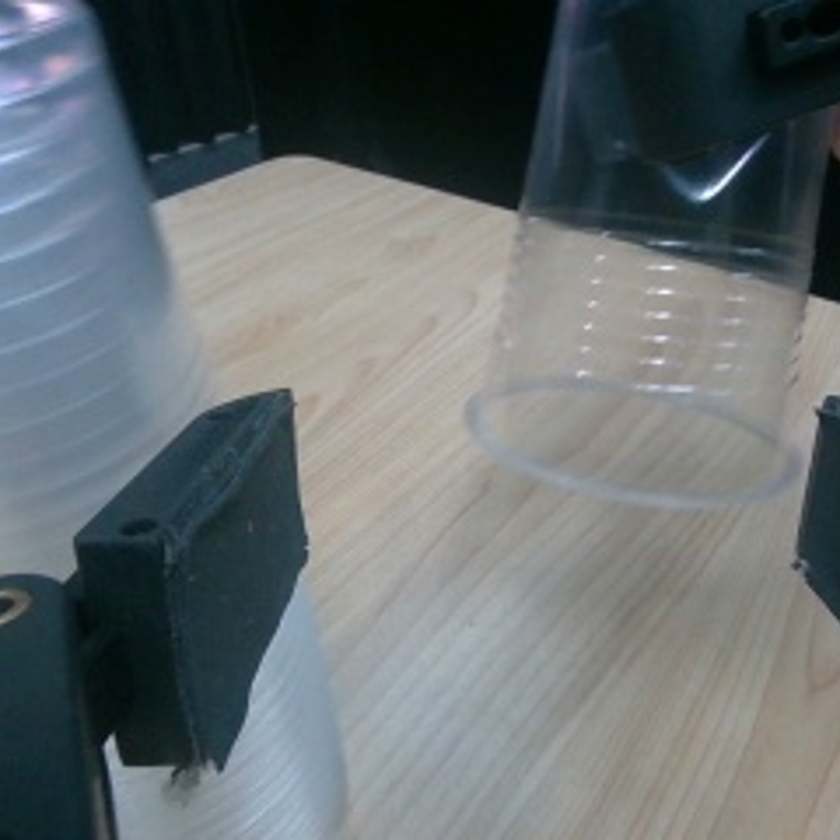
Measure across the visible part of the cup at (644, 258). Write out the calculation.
Actual size ~ 5.2 cm
Opposite edges: (519, 229), (802, 295)
Apparent size = sqrt((802 - 519)**2 + (295 - 229)**2) = 291 px
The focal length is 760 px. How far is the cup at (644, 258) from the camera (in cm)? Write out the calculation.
Distance from the camera = focal length * actual size / apparent size = 760 * 5.2 / 291 = 13.6 cm
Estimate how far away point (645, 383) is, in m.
0.13
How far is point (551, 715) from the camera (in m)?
0.21
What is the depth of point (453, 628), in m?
0.24
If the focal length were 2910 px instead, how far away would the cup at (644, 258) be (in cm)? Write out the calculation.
Distance from the camera = focal length * actual size / apparent size = 2910 * 5.2 / 291 = 52.0 cm
